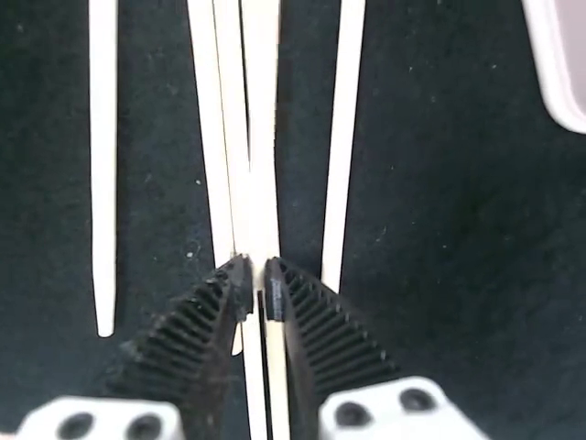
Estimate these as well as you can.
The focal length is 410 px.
> How much distance separates the camera from pixel (247, 352)?
(1) 137 mm
(2) 244 mm
(3) 77 mm
(4) 433 mm
1
> Find the depth of the loose chopsticks seen at (260, 137).
(1) 243 mm
(2) 511 mm
(3) 55 mm
(4) 116 mm
4
> Camera-to-pixel (63, 257) range?
(1) 300 mm
(2) 190 mm
(3) 121 mm
(4) 472 mm
3
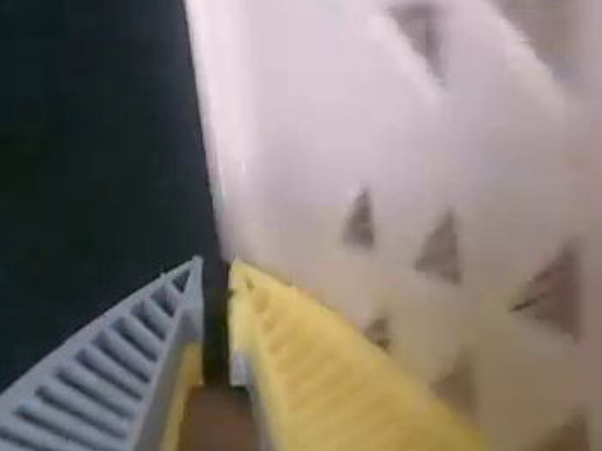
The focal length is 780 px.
> How much distance separates the camera from pixel (2, 108)?
(1) 42 mm
(2) 134 mm
(3) 240 mm
(4) 75 mm
2
> Find the depth of pixel (91, 163).
(1) 140 mm
(2) 68 mm
1
> Camera-to-pixel (57, 42) range?
(1) 68 mm
(2) 487 mm
(3) 131 mm
(4) 253 mm
3
